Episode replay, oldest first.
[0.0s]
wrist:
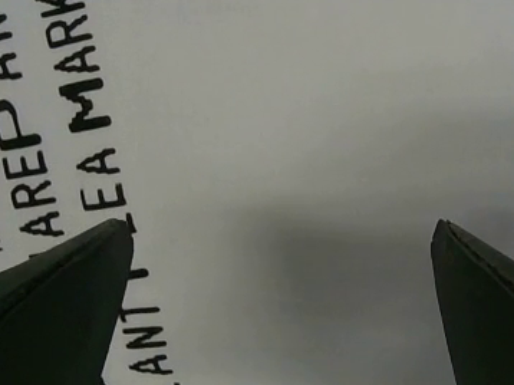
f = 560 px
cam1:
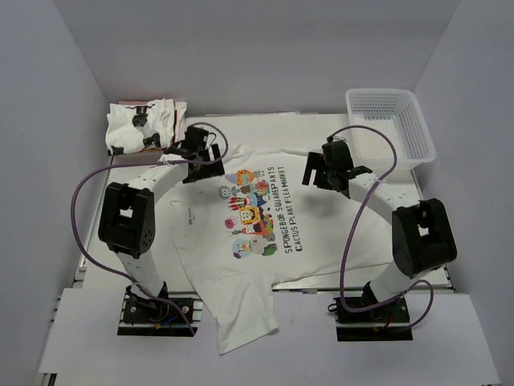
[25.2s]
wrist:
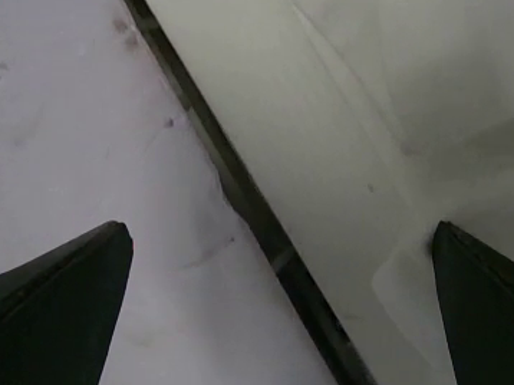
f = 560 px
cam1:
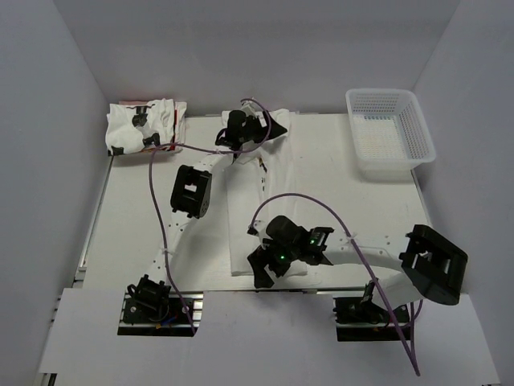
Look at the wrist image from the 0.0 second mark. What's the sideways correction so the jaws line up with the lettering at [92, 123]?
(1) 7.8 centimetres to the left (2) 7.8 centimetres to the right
1
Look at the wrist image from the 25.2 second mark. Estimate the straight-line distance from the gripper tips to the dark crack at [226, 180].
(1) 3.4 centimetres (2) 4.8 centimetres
2
